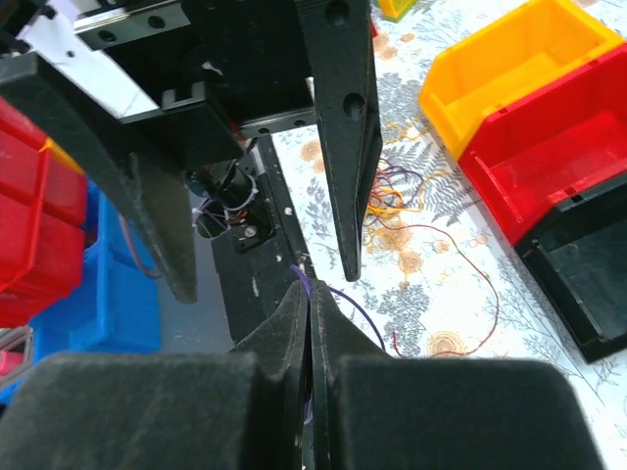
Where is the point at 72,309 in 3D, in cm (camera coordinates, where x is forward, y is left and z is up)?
(61.5, 39.0, -11.4)

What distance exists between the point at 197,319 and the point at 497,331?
1.312 feet

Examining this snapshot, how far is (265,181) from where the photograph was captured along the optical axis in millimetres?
628

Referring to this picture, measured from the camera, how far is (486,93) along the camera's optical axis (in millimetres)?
496

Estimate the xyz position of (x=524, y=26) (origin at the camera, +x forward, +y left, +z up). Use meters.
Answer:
(0.448, -0.248, 0.250)

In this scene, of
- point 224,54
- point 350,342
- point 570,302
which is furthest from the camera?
point 570,302

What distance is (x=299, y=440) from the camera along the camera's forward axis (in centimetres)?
6.4

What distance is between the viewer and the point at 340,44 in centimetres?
12.4

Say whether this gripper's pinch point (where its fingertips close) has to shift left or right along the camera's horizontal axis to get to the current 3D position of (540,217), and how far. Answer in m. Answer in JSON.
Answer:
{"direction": "right", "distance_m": 0.205}

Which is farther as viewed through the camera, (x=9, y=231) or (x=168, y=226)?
(x=9, y=231)

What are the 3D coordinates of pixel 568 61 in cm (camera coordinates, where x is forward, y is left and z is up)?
(44.1, -29.6, 20.7)

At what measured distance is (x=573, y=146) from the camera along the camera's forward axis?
1.372ft

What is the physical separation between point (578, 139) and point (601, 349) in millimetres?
238

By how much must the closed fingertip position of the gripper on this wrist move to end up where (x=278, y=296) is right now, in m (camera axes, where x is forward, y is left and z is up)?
(0.370, 0.046, -0.057)

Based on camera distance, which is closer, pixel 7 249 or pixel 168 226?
pixel 168 226

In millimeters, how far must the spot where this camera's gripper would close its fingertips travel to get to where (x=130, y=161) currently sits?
97

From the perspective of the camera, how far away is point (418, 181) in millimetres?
491

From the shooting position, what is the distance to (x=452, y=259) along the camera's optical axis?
1.407 feet

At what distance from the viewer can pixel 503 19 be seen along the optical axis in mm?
438

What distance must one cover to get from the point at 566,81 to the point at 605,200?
5.04 inches

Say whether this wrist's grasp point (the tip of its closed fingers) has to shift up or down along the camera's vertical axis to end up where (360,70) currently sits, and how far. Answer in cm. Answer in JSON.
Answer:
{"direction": "up", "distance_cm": 7.7}

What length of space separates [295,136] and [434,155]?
23.9 cm

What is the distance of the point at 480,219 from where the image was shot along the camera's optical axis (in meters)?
0.434

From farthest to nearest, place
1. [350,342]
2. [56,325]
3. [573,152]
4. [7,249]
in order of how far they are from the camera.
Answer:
[56,325] → [7,249] → [573,152] → [350,342]

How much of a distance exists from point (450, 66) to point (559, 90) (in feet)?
0.445

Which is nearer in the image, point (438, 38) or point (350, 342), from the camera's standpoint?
point (350, 342)

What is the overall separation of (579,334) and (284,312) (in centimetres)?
31.8
